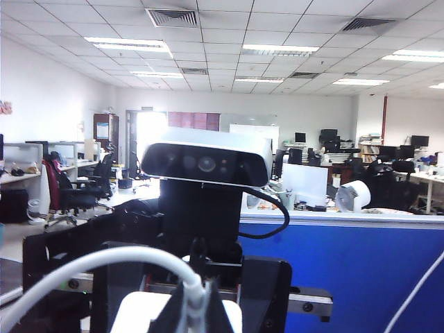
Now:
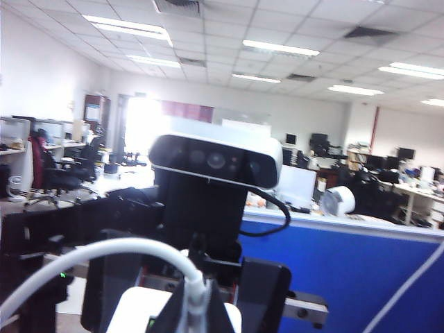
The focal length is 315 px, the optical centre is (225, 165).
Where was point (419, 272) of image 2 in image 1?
[437, 261]
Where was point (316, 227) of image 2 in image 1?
[327, 224]
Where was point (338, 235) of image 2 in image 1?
[349, 230]
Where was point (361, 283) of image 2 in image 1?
[379, 277]
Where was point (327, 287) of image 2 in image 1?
[344, 284]
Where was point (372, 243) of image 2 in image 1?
[386, 236]
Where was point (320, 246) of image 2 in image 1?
[332, 243]
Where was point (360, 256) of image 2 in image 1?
[374, 250]
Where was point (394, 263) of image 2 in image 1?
[410, 254]
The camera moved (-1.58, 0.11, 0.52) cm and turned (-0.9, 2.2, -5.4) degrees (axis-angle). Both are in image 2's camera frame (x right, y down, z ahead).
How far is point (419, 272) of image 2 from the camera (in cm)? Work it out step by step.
In image 1: (437, 261)
Lens distortion: small
Corrected for the turn = (437, 261) rotated by (0.9, -2.2, 5.4) degrees = (410, 272)
Shift in x = 410 - 419 = -9 px, too small to triangulate
Depth: about 64.3 cm
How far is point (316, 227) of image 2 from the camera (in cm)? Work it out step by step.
In image 1: (327, 224)
Lens distortion: small
Corrected for the turn = (327, 224) rotated by (0.9, -2.2, 5.4) degrees = (308, 227)
Shift in x = 308 - 316 = -8 px, too small to triangulate
Depth: about 63.0 cm
